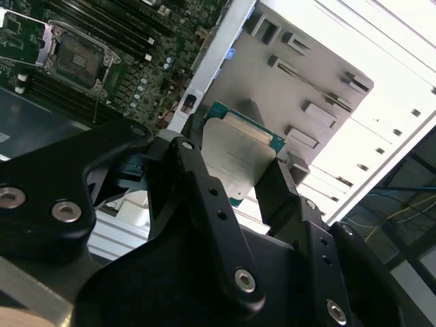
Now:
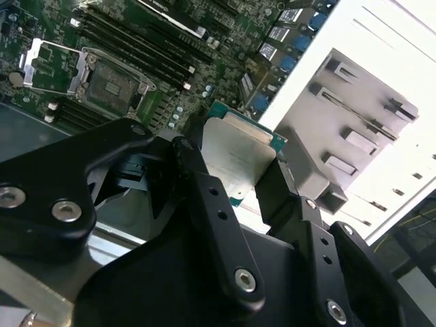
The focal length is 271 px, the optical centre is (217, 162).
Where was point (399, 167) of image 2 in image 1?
[361, 142]
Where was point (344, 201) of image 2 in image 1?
[306, 172]
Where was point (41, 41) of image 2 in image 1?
[6, 10]
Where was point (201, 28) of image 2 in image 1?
out of view
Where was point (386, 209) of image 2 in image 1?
[352, 184]
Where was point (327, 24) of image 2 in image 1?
out of view
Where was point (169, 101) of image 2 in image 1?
[133, 73]
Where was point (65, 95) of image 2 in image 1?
[34, 66]
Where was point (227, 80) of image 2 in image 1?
[188, 52]
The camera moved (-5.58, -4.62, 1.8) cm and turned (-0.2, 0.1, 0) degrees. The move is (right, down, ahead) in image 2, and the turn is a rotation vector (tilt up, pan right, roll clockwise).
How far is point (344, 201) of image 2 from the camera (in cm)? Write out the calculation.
Match in image 1: (306, 172)
Lens distortion: small
With the camera's turn undone = (306, 172) rotated by (0.2, -0.1, 0) degrees = (305, 171)
Shift in x = 305 − 344 = -39 px
Pixels from centre = 305 − 217 = 88 px
Depth = (focal length × move right − pixels from centre × move ahead) / shift = (271 × (-5.58) − 88 × 1.8) / (-39) = (-1512.18 − 158.4) / (-39) = -1670.58 / (-39) = 42.8 cm
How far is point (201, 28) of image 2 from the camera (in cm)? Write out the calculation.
Match in image 1: out of view, so can't triangulate
Estimated depth ≈ 27.0 cm
